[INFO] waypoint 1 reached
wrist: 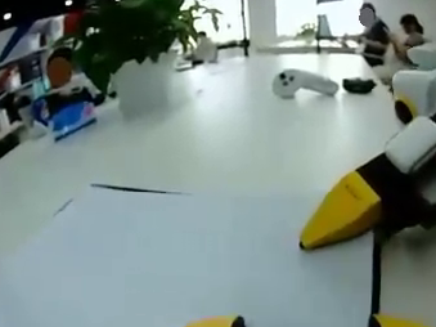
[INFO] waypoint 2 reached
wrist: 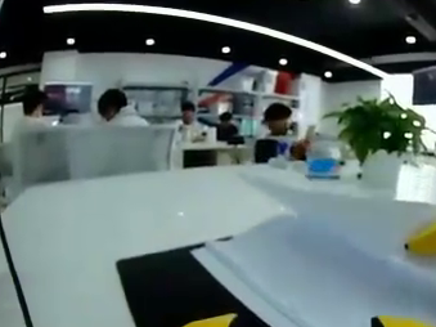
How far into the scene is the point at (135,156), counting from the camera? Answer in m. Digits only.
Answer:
1.266
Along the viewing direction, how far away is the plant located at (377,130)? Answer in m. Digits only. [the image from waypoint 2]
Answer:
0.746
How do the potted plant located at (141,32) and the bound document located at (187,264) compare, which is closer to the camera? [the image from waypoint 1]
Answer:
bound document
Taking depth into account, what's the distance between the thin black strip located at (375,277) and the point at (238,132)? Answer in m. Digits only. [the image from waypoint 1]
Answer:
0.273
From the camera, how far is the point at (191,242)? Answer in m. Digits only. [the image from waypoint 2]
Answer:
0.386
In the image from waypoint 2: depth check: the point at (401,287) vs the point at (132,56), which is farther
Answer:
point at (132,56)
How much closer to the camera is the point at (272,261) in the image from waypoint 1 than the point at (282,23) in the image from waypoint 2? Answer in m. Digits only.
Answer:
4.079
